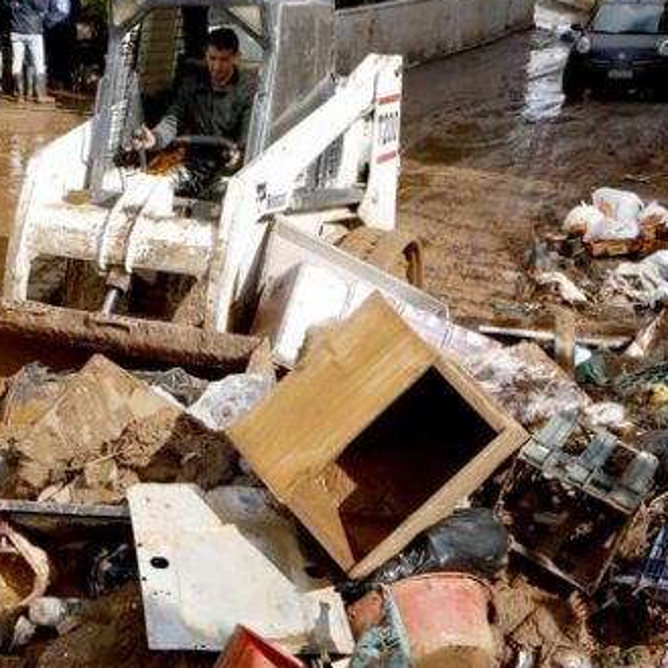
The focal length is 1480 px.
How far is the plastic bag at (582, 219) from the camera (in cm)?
1284.4
